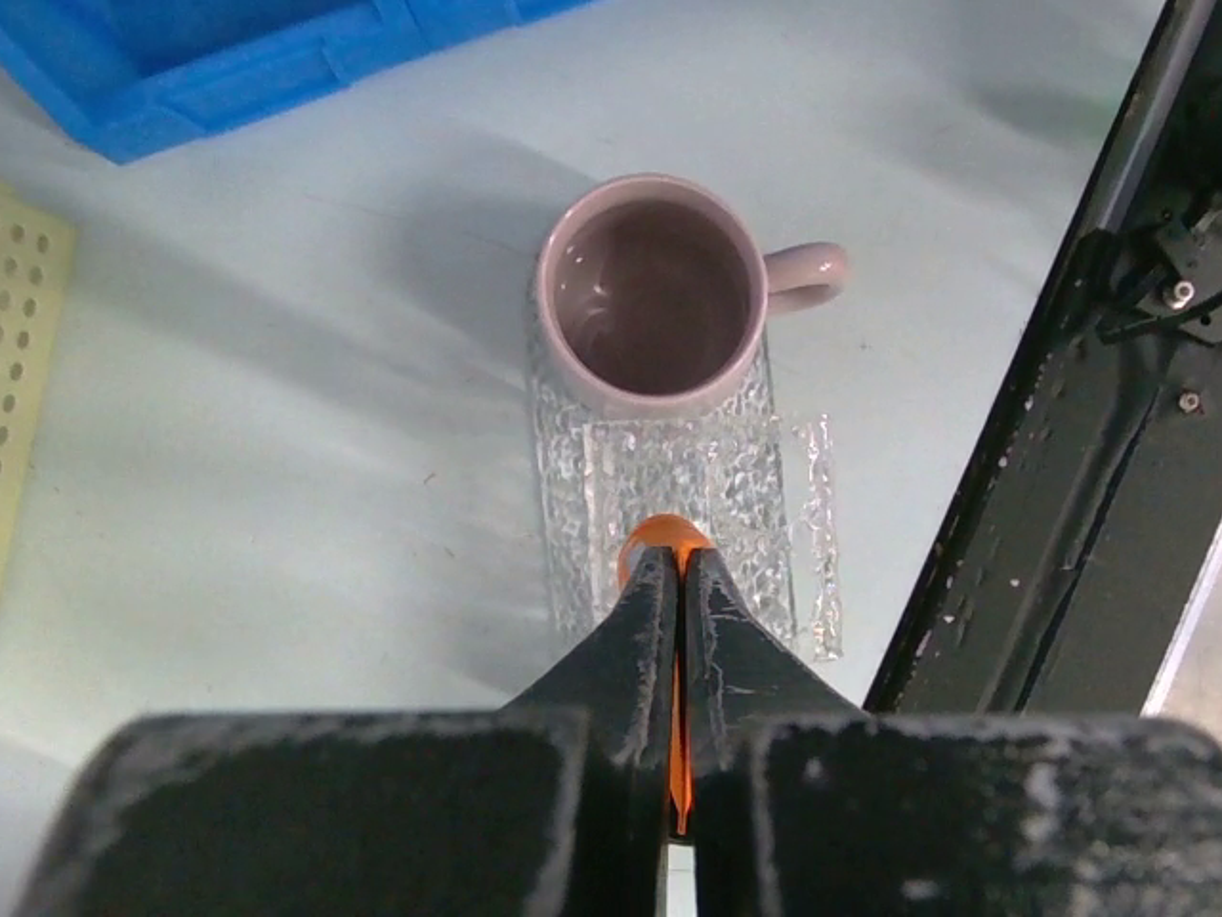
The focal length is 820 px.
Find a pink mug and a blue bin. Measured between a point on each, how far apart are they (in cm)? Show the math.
Pink mug: pixel (659, 287), depth ≈ 40.0 cm
Blue bin: pixel (272, 48), depth ≈ 34.4 cm
Difference in the image plane ≈ 18.5 cm
Depth difference = 40.0 - 34.4 = 5.6 cm
Distance = √(difference in the image plane² + depth difference²) = √(18.5² + 5.6²) = 19.3 cm
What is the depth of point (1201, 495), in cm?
41.9
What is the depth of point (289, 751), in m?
0.033
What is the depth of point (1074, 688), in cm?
41.5
